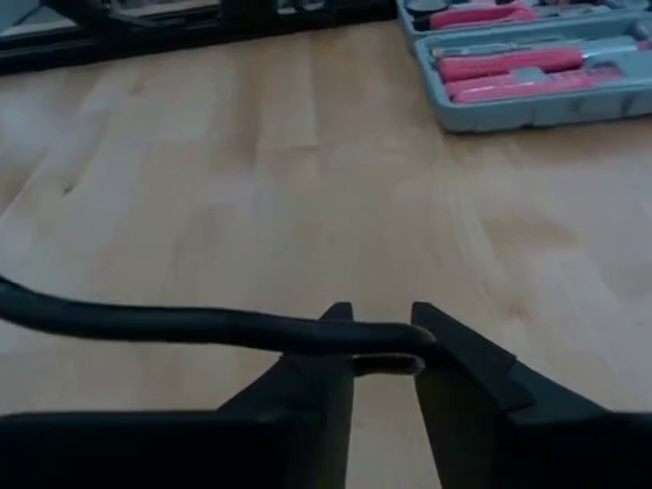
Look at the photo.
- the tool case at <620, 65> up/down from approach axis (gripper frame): Up: 67 millimeters.
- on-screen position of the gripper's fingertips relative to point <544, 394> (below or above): Above.
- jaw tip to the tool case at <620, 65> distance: 311 millimeters.
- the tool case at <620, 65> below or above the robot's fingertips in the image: Above.
